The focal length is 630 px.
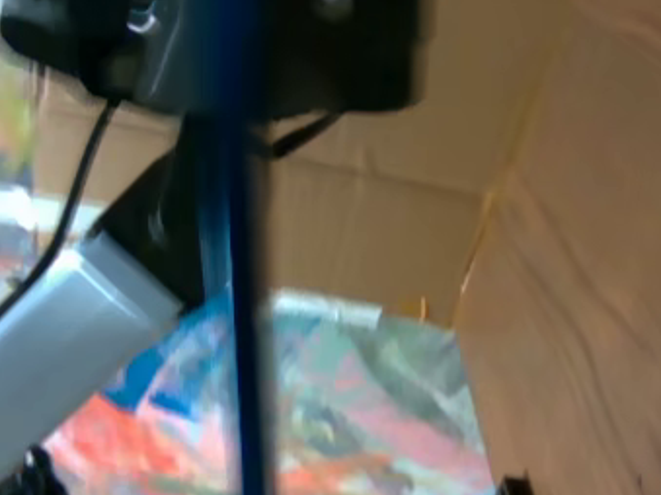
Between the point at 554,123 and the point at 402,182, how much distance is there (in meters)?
0.23

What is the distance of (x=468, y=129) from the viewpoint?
2.646ft

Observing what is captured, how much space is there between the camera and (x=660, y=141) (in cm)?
46.7

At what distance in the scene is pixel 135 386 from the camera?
1038 mm

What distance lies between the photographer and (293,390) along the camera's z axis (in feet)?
3.36

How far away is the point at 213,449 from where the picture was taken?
3.574ft

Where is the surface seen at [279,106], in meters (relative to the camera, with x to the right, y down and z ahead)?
(-0.012, -0.034, 0.155)

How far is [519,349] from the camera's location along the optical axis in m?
0.66

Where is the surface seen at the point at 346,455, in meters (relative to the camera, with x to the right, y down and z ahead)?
(0.028, 0.359, 1.084)

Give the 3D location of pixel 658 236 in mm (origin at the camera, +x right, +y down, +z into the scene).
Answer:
(237, -8, 445)

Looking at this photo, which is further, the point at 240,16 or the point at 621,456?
the point at 621,456

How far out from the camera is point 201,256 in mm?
263

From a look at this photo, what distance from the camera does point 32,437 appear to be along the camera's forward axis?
0.974 ft

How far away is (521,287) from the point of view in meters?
0.69

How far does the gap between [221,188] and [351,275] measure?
813mm

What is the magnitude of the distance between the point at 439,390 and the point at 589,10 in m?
0.61

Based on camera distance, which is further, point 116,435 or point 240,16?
point 116,435

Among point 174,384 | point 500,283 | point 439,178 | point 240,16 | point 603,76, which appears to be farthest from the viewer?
point 174,384

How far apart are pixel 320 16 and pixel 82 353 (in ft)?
0.62

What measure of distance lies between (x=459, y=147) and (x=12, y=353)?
642 mm

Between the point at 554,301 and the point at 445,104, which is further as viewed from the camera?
the point at 445,104

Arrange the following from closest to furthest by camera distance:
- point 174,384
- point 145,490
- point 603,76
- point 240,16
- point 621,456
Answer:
point 240,16 → point 621,456 → point 603,76 → point 174,384 → point 145,490

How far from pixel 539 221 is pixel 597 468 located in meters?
0.29
